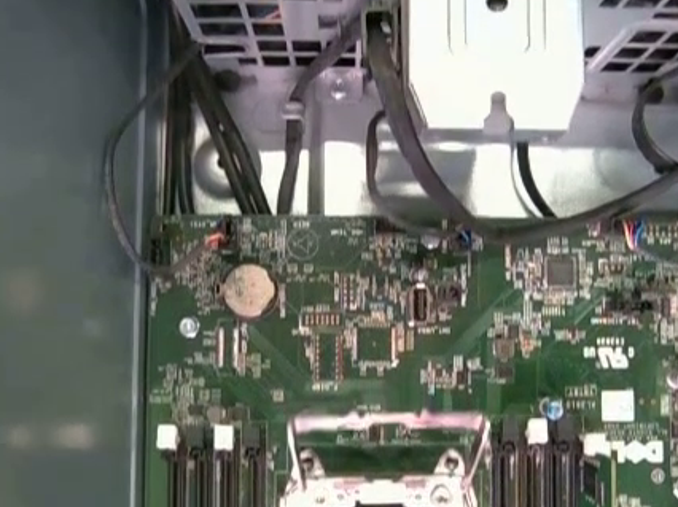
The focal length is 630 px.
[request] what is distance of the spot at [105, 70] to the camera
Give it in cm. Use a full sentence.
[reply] From the viewpoint of this photo, the spot at [105, 70] is 21.7 cm away.
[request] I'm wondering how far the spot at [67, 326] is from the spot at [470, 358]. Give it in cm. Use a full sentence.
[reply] In the real scene, the spot at [470, 358] and the spot at [67, 326] are separated by 14.5 cm, point to point.
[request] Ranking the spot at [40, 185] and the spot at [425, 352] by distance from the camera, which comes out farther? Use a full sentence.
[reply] Comparing the spot at [40, 185] with the spot at [425, 352], the object at greater depth is the spot at [425, 352].
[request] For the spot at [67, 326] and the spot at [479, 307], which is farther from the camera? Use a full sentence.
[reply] When the spot at [67, 326] and the spot at [479, 307] are compared by camera distance, the farther is the spot at [479, 307].
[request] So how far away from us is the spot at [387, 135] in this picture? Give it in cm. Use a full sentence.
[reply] The camera is separated from the spot at [387, 135] by 27.0 cm.
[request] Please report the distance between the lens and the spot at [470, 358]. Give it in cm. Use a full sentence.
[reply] From the lens, the spot at [470, 358] is about 24.5 cm away.
